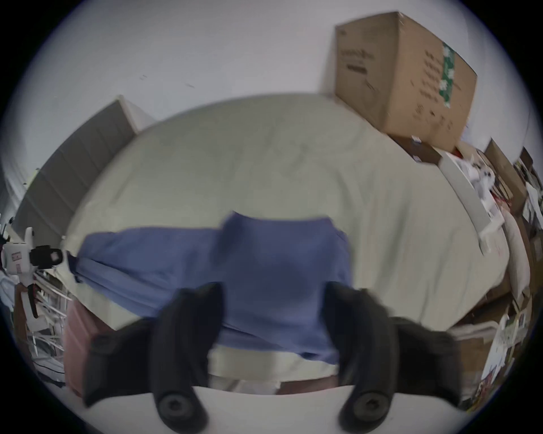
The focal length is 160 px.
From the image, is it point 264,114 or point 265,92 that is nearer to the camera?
point 264,114

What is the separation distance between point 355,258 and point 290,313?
0.13 m

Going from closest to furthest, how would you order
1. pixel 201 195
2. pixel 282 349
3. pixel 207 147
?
1. pixel 282 349
2. pixel 201 195
3. pixel 207 147

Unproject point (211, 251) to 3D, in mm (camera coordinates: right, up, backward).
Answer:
(-92, -52, -231)

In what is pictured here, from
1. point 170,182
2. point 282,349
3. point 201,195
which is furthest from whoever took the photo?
point 170,182

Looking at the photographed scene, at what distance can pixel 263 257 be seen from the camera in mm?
212

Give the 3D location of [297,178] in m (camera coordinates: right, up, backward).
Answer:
(0.053, 0.080, -0.320)

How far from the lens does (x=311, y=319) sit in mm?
164

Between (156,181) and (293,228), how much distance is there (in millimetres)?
398

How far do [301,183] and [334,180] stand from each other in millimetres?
71

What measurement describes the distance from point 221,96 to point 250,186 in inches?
37.19

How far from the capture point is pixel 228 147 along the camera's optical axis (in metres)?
0.42

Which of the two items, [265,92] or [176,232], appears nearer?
[176,232]

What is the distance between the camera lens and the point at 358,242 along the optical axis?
230 mm

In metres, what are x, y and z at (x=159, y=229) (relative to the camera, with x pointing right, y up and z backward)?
(-0.225, -0.024, -0.272)

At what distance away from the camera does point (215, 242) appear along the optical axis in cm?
23.9

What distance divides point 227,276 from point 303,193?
0.20 metres

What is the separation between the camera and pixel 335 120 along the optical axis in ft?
1.62

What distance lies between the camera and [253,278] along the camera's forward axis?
7.79 inches

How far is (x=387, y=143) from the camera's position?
0.40 meters

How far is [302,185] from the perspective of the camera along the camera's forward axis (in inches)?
12.09

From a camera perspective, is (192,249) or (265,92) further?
(265,92)

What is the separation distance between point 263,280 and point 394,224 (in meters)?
0.25
